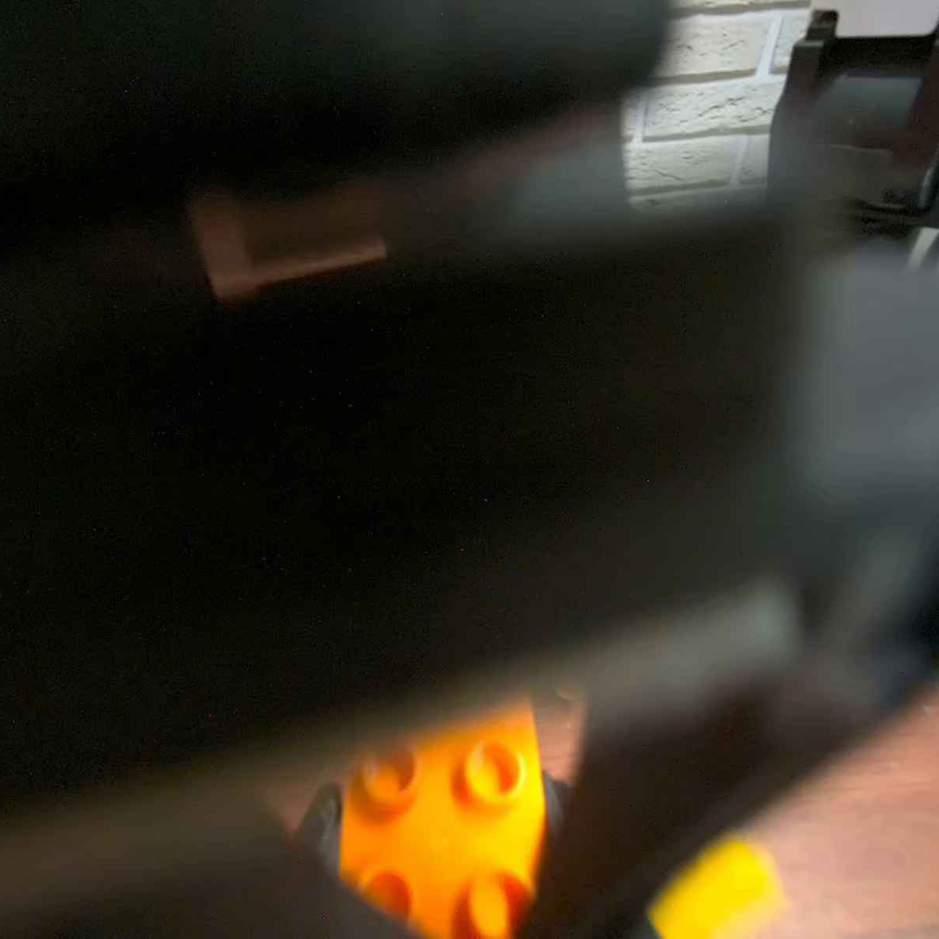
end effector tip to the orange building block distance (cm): 1.9
